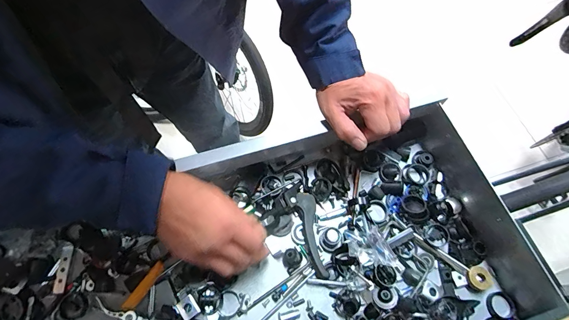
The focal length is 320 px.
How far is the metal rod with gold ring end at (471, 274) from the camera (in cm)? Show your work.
Opposite edges: (414, 232), (486, 289)
Physical span ≈ 12.7 cm
Span in pixels = √((486 - 414)² + (289 - 232)²) = 92 px
Distance from the camera = focal length × physical span / span in pixels = 320 × 12.7 / 92 = 44.2 cm
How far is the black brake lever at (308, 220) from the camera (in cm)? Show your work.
Opposite edges: (291, 186), (330, 276)
Physical span ≈ 13.7 cm
Span in pixels = √((330 - 291)² + (276 - 186)²) = 98 px
Distance from the camera = focal length × physical span / span in pixels = 320 × 13.7 / 98 = 44.7 cm
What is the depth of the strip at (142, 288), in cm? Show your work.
Opposite edges: (163, 263), (125, 310)
Physical span ≈ 8.0 cm
Span in pixels = √((163 - 125)² + (310 - 263)²) = 60 px
Distance from the camera = focal length × physical span / span in pixels = 320 × 8.0 / 60 = 42.7 cm
